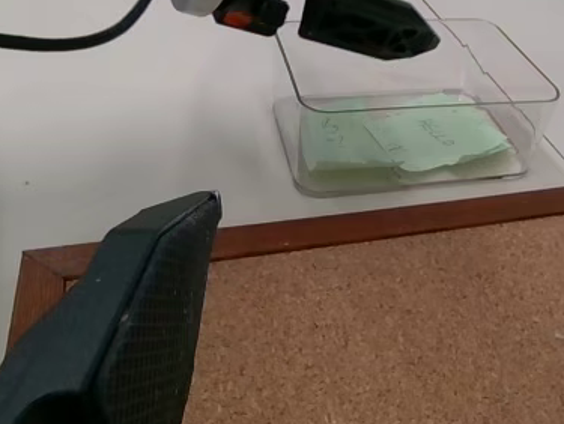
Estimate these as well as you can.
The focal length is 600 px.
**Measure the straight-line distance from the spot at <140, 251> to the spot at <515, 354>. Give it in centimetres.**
20.6 centimetres

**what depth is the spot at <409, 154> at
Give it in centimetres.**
33.7 centimetres

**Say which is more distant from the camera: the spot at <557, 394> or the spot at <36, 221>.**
the spot at <36, 221>

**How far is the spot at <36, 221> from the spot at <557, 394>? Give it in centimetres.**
25.0 centimetres

